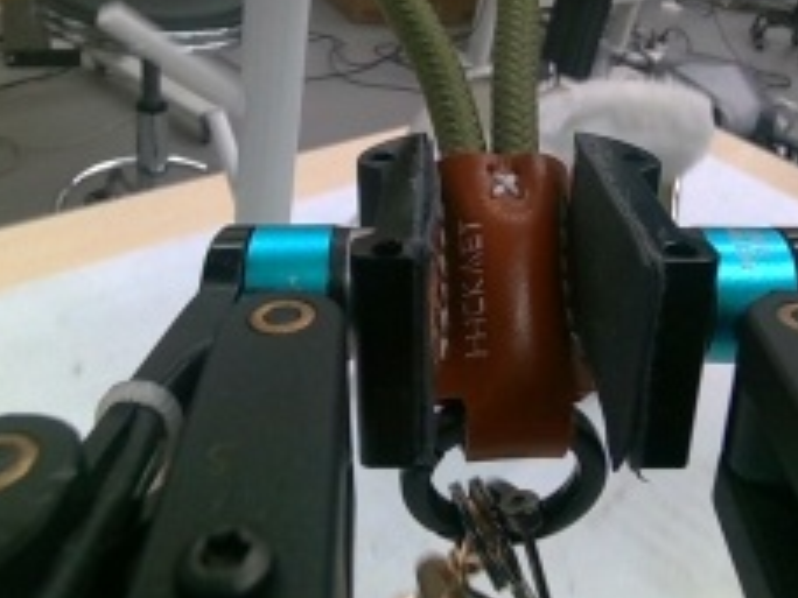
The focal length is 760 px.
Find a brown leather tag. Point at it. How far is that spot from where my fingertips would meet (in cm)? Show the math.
Where the fingertips would meet: pixel (499, 246), depth ≈ 11.4 cm
Brown leather tag: pixel (502, 344), depth ≈ 9.8 cm
Ahead = object depth - fingertip depth = 9.8 - 11.4 = -1.6 cm
Right of the fingertips ≈ -0.1 cm
Down from the fingertips ≈ 1.2 cm
Total distance = √(ahead² + right² + down²) = √((-1.6)² + (-0.1)² + 1.2²) = 2.0 cm
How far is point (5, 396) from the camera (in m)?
0.297
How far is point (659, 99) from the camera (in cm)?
30.6
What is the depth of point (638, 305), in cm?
8.1
